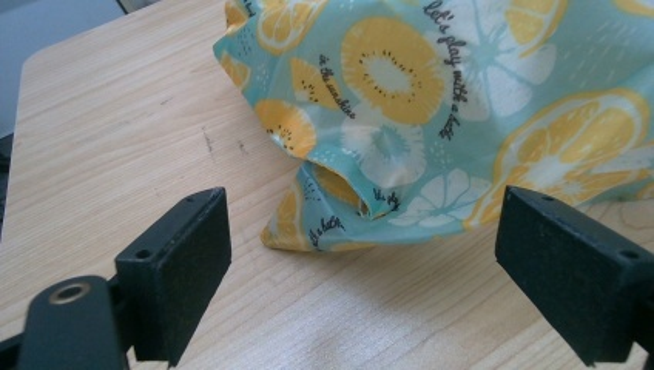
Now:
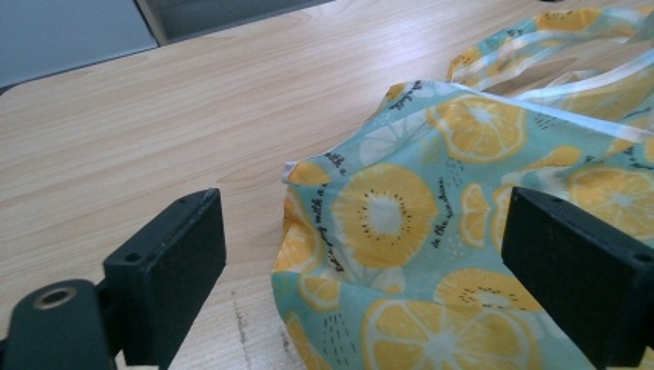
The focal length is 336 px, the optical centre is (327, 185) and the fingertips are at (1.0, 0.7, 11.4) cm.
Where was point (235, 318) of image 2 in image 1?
[204, 140]
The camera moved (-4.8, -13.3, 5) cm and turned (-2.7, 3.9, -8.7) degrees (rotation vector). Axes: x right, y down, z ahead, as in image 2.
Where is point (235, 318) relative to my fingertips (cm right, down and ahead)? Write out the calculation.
Match in image 1: (204, 140)
Lens distortion: small
Without the rotation = (204, 140) rotated by (2.7, -3.9, 8.7) degrees = (186, 102)
Parallax in y = 102 - 318 = -216 px
Pixels from centre = 102 - 185 = -83 px
Depth = (focal length * move down - pixels from centre * move ahead) / parallax = (336 * (-13.3) - (-83) * 5) / (-216) = (-4468.8 - (-415)) / (-216) = -4053.8 / (-216) = 18.8 cm
Right of the camera = (x - centre x) * depth / focal length = (235 - 327) * 18.8 / 336 = -5.1 cm
Down from the camera = (y - centre y) * depth / focal length = (318 - 185) * 18.8 / 336 = 7.4 cm
Offset = (right, down, depth) - fingertips = (-5.1, 7.4, 18.8) - (1.0, 0.7, 11.4) = (-6.1, 6.7, 7.4) cm
Between the fingers? no
